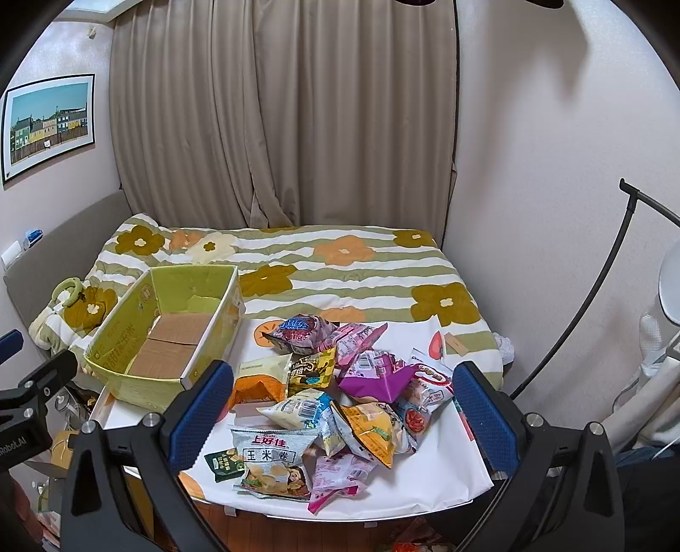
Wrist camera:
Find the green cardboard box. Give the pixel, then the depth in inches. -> (127, 322), 17.2 inches
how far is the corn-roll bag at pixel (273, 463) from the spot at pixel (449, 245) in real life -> Approximately 58.8 inches
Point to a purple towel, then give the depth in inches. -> Not in frame
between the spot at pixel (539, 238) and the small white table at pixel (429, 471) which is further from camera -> The spot at pixel (539, 238)
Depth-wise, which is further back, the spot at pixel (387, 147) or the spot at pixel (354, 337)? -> The spot at pixel (387, 147)
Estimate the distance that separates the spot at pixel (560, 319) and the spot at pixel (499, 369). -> Approximately 10.1 inches
